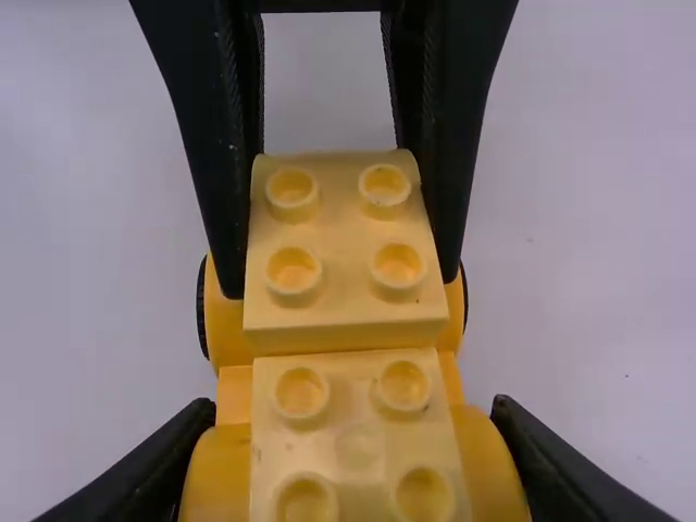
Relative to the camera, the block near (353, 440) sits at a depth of 6.3 centimetres.
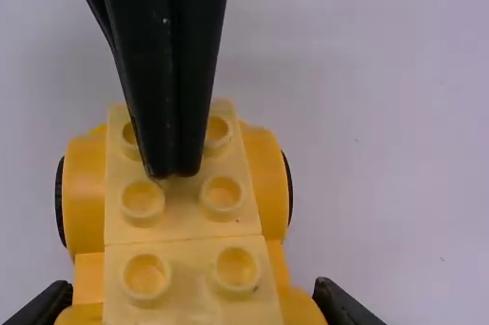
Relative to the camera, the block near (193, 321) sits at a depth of 6.3 centimetres.
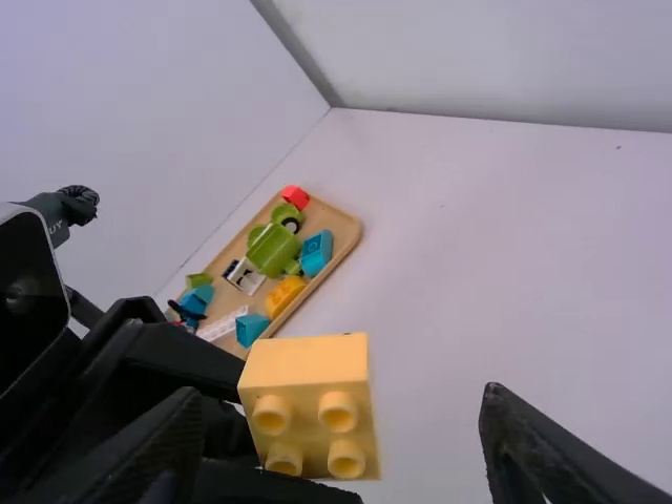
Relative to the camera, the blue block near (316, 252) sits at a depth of 49.7 centimetres.
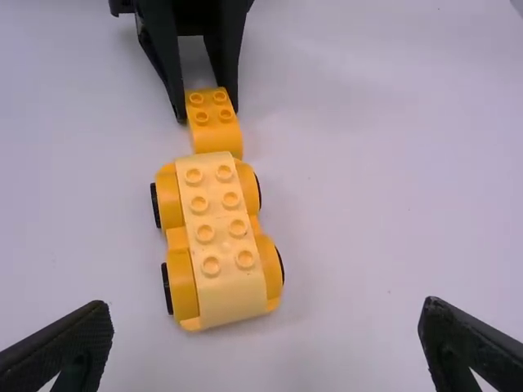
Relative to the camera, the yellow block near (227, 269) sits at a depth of 14.9 centimetres.
